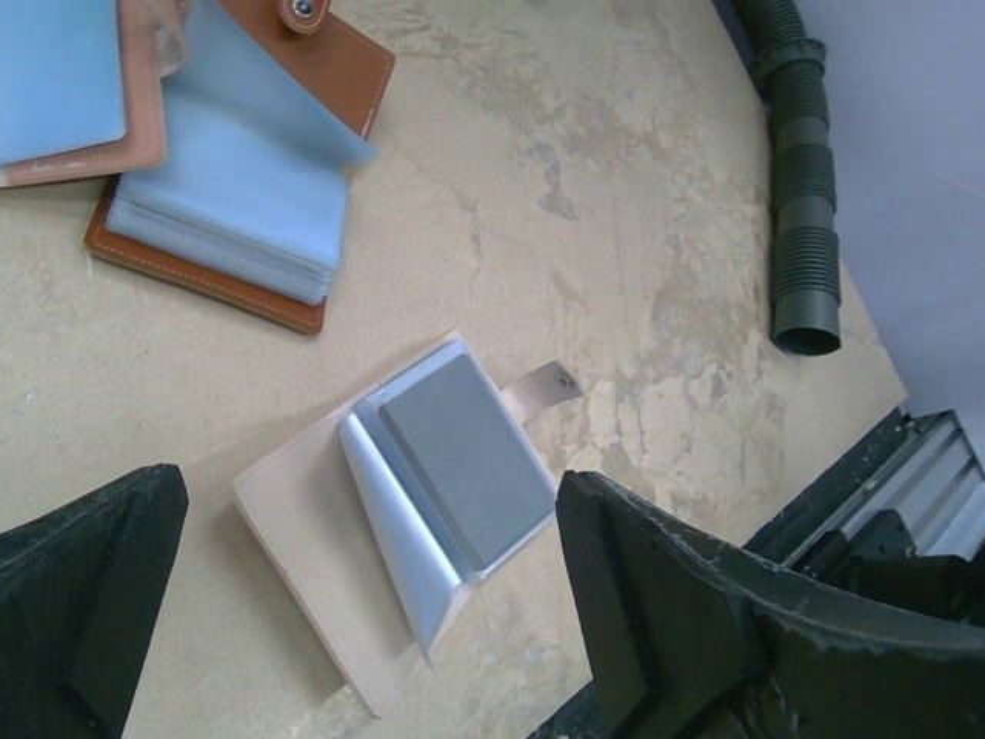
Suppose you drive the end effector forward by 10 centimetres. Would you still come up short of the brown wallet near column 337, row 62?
Yes.
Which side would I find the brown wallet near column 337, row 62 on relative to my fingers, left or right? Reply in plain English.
The answer is left.
